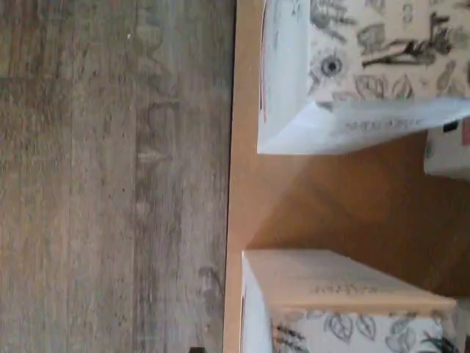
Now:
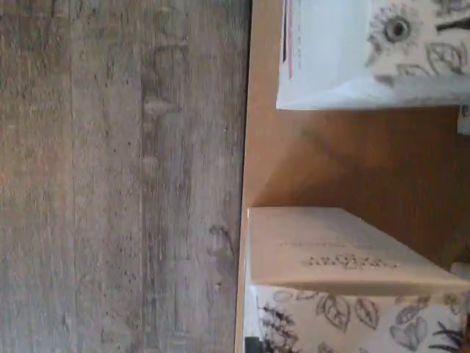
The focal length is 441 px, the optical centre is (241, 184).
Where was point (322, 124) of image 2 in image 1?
[299, 166]
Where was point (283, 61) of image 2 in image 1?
[260, 110]
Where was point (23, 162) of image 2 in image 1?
[24, 209]
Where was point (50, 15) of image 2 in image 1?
[54, 77]
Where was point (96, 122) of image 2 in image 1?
[93, 170]
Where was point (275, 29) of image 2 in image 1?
[254, 84]
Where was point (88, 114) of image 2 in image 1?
[86, 163]
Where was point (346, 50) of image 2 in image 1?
[297, 86]
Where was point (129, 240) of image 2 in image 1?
[121, 282]
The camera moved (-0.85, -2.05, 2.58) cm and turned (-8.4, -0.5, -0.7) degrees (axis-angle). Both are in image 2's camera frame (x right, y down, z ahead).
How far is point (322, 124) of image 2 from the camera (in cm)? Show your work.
Same point in image 1: (299, 166)
Lens distortion: small
Without the rotation = (299, 166) rotated by (8.4, 0.5, 0.7) degrees = (305, 101)
Disparity in y = 101 − 124 = -23 px
Pixels from centre = 101 − 184 = -83 px
Depth = (focal length × move down − pixels from centre × move ahead) / disparity = (441 × (-2.05) − (-83) × 2.58) / (-23) = (-904.05 − (-214.14)) / (-23) = -689.91 / (-23) = 30.0 cm
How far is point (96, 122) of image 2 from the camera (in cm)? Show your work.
Same point in image 1: (93, 170)
Lens distortion: small
Without the rotation = (93, 170) rotated by (8.4, 0.5, 0.7) degrees = (96, 103)
Disparity in y = 103 − 122 = -19 px
Pixels from centre = 103 − 184 = -81 px
Depth = (focal length × move down − pixels from centre × move ahead) / disparity = (441 × (-2.05) − (-81) × 2.58) / (-19) = (-904.05 − (-208.98)) / (-19) = -695.07 / (-19) = 36.6 cm
